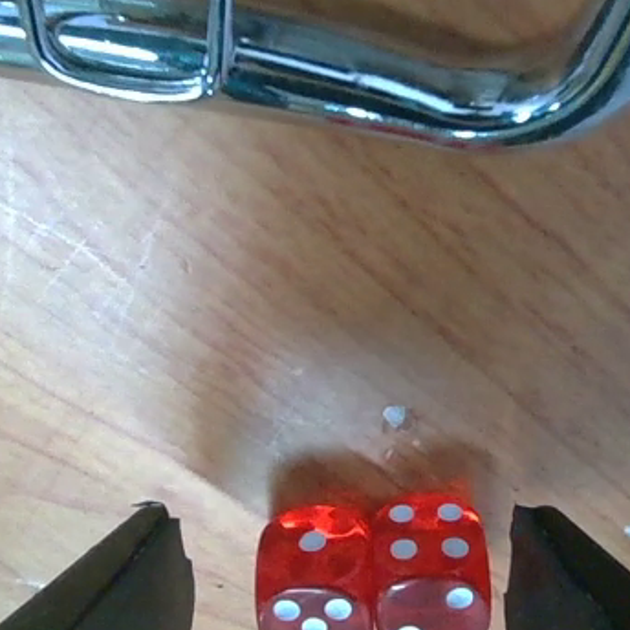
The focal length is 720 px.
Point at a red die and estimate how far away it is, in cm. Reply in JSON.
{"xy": [431, 557], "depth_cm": 9.6}
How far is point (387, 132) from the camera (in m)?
0.078
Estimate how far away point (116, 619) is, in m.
0.067
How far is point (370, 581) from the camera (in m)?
0.098
